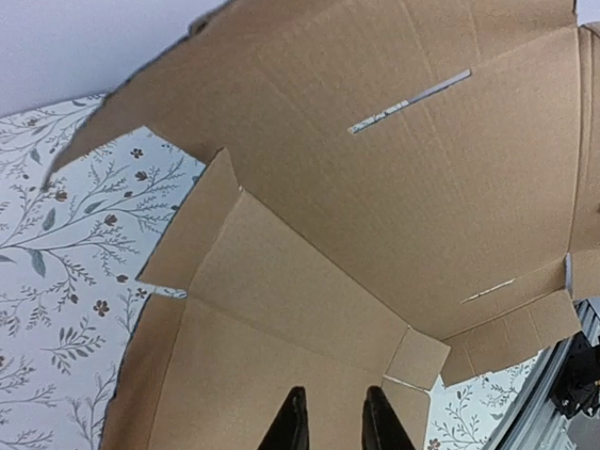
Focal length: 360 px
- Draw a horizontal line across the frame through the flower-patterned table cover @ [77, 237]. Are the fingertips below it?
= yes
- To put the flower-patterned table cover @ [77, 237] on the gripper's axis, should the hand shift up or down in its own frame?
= down
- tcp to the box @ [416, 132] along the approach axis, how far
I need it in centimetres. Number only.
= 10.8
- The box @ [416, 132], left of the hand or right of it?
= right
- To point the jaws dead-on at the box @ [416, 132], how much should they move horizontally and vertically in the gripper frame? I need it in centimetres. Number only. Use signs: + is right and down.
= 3.8, -5.2
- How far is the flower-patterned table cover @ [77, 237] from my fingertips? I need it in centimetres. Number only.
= 37.3
